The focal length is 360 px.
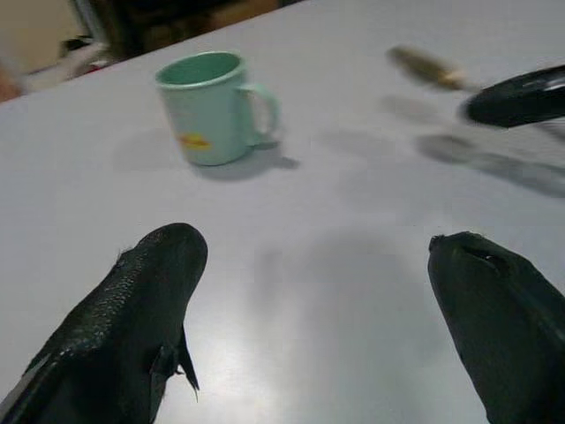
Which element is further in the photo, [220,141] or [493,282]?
[220,141]

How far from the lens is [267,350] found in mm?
196

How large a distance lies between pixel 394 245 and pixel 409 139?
0.135 metres

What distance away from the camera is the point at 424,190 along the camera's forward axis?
277mm

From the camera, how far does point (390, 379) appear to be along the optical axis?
0.177 m

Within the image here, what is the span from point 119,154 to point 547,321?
1.266ft

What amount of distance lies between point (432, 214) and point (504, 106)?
0.090 meters

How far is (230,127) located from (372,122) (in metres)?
0.143

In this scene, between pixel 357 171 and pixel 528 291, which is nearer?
pixel 528 291

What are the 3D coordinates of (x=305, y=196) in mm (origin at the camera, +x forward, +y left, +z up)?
(288, -15, 13)

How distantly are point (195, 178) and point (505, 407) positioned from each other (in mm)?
290

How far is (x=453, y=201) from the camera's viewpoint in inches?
10.41

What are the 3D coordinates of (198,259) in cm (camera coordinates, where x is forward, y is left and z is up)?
(9.8, 2.4, -1.3)

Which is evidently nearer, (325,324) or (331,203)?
(325,324)

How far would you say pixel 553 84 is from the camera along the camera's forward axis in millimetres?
228

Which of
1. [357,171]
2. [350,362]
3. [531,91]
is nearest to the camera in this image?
[350,362]

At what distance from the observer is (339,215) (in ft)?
0.875

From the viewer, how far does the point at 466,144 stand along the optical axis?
31.5cm

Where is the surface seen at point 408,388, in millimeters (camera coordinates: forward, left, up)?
(173, -58, -84)

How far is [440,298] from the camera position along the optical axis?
9.6 cm

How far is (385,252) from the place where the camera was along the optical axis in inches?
9.28

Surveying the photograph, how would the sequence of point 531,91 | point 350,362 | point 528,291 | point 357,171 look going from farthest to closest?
point 357,171, point 531,91, point 350,362, point 528,291
